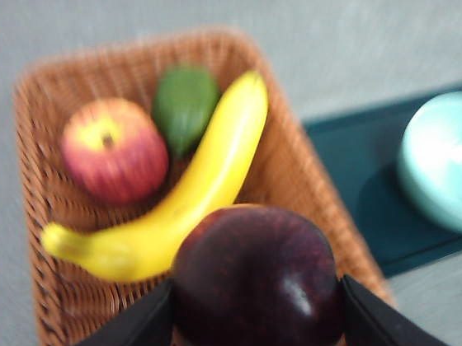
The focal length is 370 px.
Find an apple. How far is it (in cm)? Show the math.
Position in the image: (113, 147)
Edge pixels: (72, 176), (155, 127)
Apparent size = √((155 - 72)² + (176 - 127)²) = 96 px
Actual size ≈ 6.4 cm
Depth = focal length · actual size / apparent size = 370 · 6.4 / 96 = 24.7 cm
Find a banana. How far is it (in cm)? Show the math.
Position in the image: (136, 250)
Edge pixels: (81, 266), (263, 127)
Apparent size = √((263 - 81)² + (266 - 127)²) = 229 px
Actual size ≈ 16.0 cm
Depth = focal length · actual size / apparent size = 370 · 16.0 / 229 = 25.9 cm
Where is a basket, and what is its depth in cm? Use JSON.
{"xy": [74, 304], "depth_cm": 22.8}
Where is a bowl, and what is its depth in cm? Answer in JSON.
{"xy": [457, 156], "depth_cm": 36.0}
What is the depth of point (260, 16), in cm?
43.9
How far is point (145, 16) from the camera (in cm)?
42.5
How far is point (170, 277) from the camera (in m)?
0.119
